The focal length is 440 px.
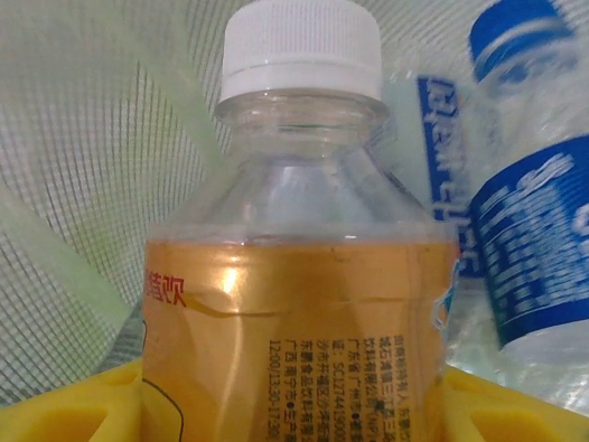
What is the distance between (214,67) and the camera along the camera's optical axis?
6.73 inches

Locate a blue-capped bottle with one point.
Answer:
[558,225]

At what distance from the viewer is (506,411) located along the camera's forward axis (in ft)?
0.233

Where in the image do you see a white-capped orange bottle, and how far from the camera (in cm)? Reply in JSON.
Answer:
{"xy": [300, 281], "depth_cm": 5.5}

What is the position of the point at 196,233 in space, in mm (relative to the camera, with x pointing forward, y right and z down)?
(61, -14, 2)

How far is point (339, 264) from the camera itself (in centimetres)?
5.5

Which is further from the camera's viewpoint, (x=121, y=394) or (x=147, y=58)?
(x=147, y=58)

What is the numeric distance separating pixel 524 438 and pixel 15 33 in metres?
0.153

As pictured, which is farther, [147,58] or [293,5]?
[147,58]

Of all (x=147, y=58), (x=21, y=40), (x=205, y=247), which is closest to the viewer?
(x=205, y=247)

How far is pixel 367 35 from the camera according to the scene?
78mm

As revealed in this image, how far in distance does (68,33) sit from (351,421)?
0.135 metres

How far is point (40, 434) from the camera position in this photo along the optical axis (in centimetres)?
6.7

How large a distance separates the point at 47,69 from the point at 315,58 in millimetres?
102

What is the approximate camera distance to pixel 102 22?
0.136m

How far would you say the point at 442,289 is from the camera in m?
0.063

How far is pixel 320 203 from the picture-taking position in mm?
65

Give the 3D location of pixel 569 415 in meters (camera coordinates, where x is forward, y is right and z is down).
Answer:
(0.069, 0.043, 0.030)

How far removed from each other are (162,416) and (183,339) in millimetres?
12
